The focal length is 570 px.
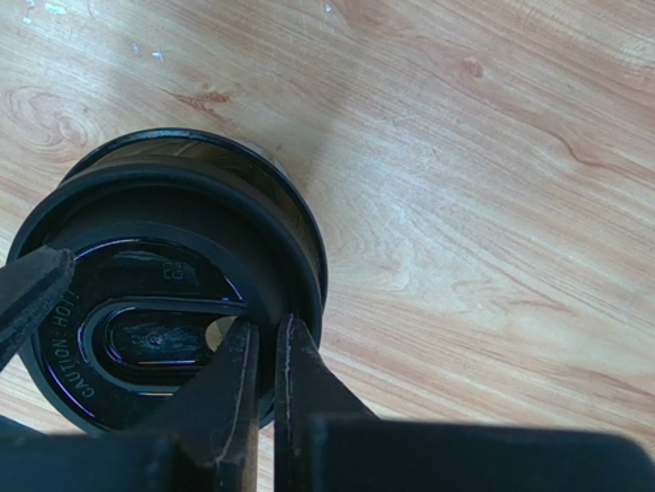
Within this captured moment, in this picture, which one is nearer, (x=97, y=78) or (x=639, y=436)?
(x=97, y=78)

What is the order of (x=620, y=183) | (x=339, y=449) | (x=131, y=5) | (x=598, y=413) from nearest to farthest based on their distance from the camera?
(x=339, y=449) < (x=131, y=5) < (x=620, y=183) < (x=598, y=413)

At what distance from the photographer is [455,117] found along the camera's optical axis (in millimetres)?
247

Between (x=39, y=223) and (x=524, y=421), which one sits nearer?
(x=39, y=223)

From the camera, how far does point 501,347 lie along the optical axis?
0.915ft

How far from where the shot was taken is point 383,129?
248mm

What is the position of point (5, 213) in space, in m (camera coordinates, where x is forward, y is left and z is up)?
(0.258, 0.156, 0.016)

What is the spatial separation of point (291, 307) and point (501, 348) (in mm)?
165

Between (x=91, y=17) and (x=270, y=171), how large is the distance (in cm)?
13.6

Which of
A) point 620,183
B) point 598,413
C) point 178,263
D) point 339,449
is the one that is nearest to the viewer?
point 339,449

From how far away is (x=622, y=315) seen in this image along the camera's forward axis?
0.274 m

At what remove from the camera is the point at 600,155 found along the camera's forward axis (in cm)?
25.2

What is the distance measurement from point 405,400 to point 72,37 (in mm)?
231

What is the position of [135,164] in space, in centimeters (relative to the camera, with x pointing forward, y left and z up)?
(13.6, 4.8, 2.0)

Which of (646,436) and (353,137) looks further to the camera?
(646,436)

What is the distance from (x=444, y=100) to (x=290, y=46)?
0.225 ft

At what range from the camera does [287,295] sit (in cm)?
14.5

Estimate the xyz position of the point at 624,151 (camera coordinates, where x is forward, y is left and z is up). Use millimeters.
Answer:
(252, -123, 39)

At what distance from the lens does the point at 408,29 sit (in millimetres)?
237

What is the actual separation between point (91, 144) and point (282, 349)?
0.584 ft

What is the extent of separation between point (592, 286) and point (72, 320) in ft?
0.745

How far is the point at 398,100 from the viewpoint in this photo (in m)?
0.245

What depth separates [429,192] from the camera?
0.842 feet
